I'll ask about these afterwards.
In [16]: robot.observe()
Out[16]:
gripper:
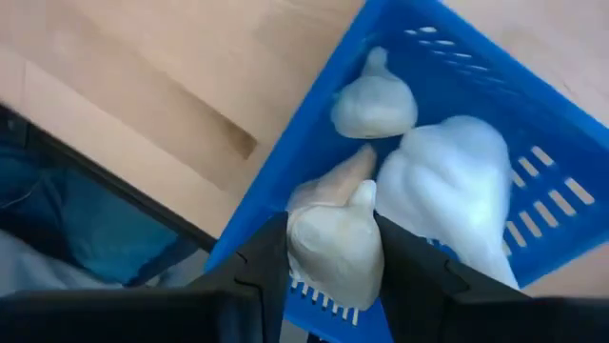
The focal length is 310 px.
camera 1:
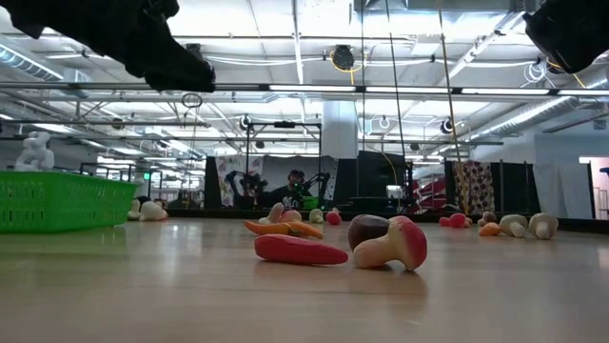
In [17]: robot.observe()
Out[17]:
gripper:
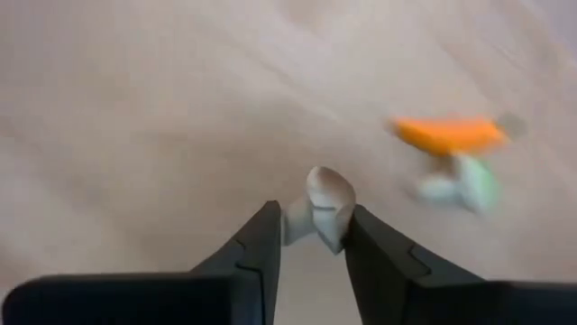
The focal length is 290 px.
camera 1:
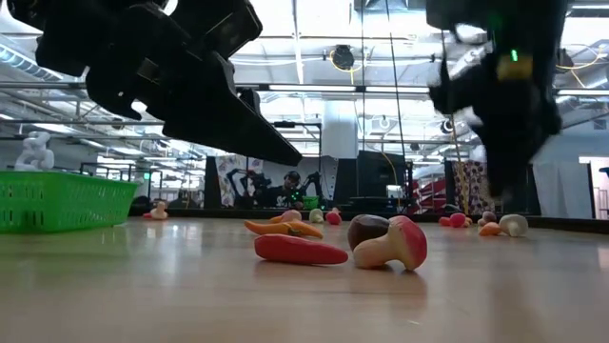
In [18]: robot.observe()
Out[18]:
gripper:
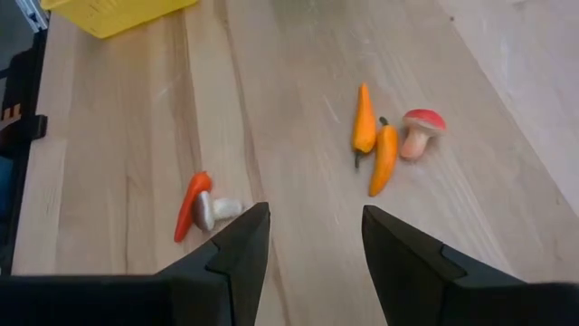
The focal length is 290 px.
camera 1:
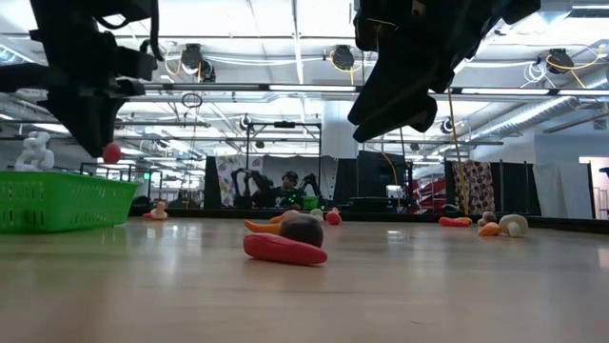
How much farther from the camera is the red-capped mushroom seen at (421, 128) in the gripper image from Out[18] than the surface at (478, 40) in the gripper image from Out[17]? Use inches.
1.9 inches.

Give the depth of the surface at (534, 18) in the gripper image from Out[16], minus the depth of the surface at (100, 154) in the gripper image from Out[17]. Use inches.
-1.0 inches.

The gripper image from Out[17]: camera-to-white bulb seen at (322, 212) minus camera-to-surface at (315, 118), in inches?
-2.2 inches.

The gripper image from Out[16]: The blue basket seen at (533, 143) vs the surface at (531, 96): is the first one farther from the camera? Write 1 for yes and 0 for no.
1

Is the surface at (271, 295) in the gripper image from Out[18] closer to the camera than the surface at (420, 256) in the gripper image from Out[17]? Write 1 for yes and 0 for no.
0

